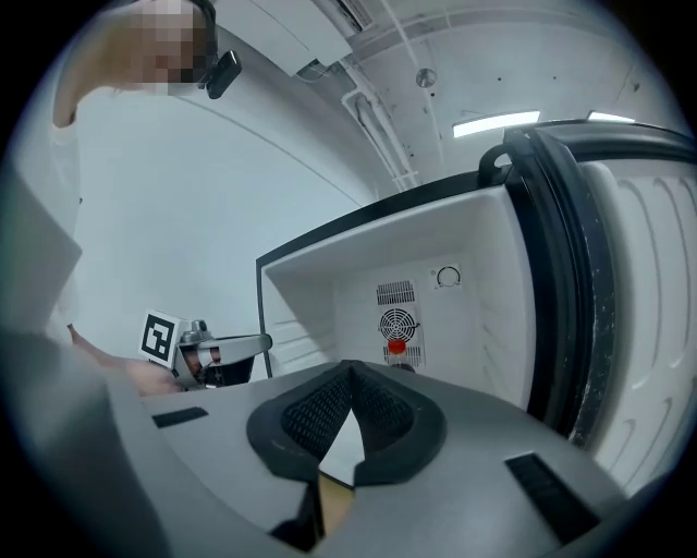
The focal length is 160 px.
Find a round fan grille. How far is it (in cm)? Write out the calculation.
Location: (398, 324)
Edges: (380, 323), (416, 326)
Apparent size = sqrt((416 - 380)^2 + (326 - 323)^2) = 36 px
Actual size ≈ 8.2 cm
Depth = focal length * actual size / apparent size = 160 * 8.2 / 36 = 36.4 cm
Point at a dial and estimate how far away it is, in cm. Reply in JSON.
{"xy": [447, 278], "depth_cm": 31.1}
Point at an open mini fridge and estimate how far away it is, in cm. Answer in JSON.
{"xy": [317, 287], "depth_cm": 41.2}
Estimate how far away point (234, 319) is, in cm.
59.8
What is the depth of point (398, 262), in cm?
34.8
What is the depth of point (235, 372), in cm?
22.3
